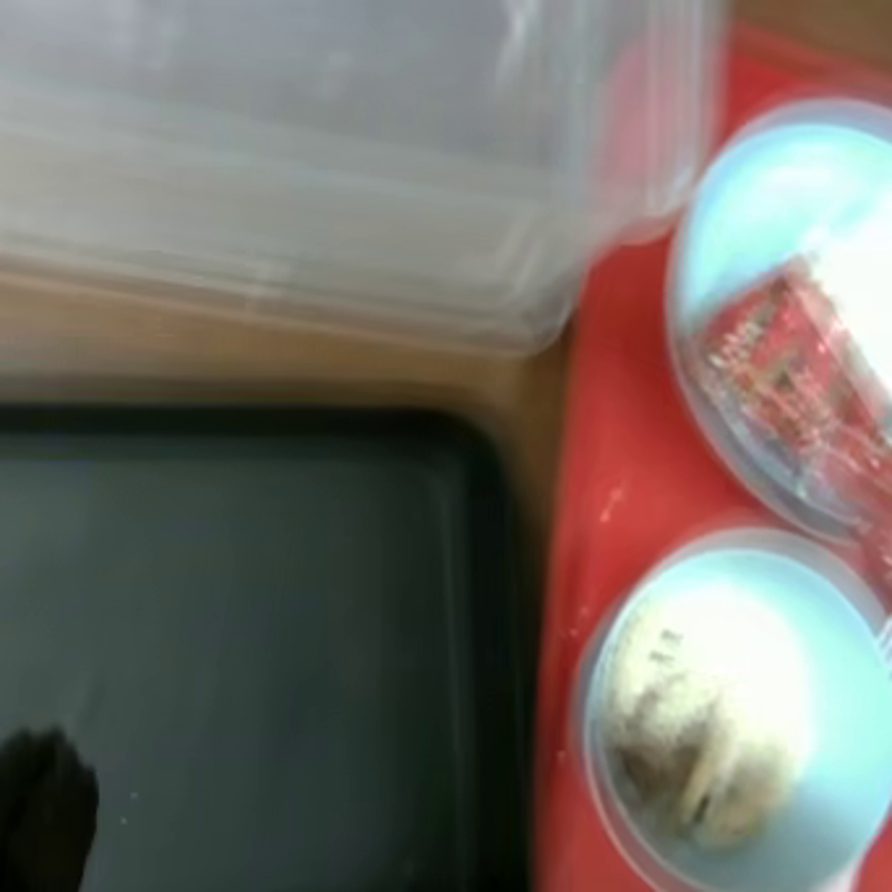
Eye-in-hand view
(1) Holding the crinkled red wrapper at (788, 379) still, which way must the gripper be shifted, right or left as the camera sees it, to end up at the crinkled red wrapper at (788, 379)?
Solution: right
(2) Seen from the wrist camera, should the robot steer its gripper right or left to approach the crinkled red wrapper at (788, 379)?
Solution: right
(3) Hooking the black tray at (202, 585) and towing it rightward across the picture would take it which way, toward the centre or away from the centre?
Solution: toward the centre
